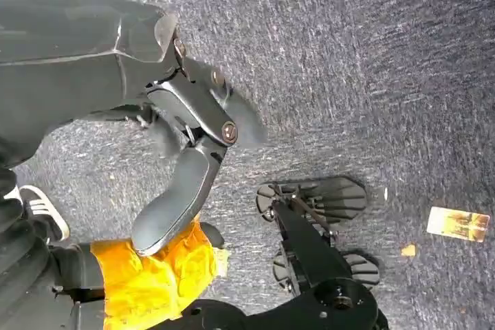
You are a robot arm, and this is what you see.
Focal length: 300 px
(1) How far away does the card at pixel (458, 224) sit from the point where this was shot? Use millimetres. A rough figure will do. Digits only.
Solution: 531
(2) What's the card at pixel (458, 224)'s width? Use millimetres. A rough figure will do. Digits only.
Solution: 51
